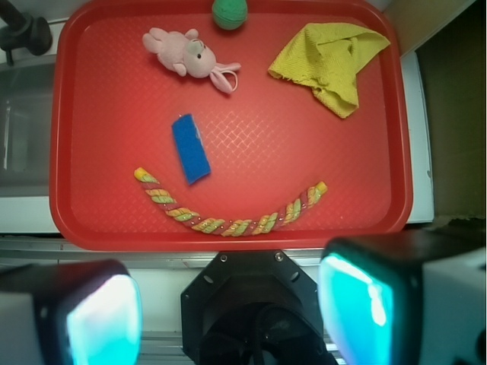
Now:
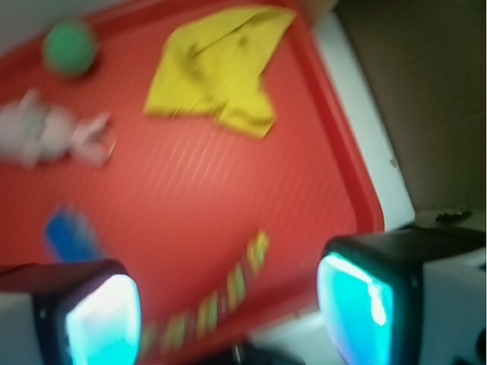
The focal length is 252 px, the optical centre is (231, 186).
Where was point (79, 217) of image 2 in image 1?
[196, 127]
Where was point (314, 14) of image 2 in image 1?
[406, 47]
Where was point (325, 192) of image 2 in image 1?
[374, 174]
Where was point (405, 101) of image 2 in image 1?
[451, 128]
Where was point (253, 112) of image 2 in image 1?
[343, 98]
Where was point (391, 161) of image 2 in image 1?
[428, 172]
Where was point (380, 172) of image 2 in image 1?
[417, 177]
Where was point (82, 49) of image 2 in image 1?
[243, 13]
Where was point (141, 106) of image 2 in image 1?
[264, 68]
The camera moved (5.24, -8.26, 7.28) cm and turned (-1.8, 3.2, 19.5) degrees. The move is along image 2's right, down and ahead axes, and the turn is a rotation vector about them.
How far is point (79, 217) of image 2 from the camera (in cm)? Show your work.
In image 1: (196, 127)
Lens distortion: small
Without the rotation = (196, 127) rotated by (1.8, -3.2, -19.5) degrees = (162, 136)
Shift in x = 162 - 79 = 83 px
Pixels from centre = 162 - 231 = -69 px
Depth = (focal length * move right - pixels from centre * move ahead) / shift = (252 * 5.24 - (-69) * 7.28) / 83 = (1320.48 - (-502.32)) / 83 = 1822.8 / 83 = 22.0 cm
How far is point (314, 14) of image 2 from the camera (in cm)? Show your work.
In image 1: (406, 47)
Lens distortion: too large to triangulate
Estimated depth: about 20.8 cm
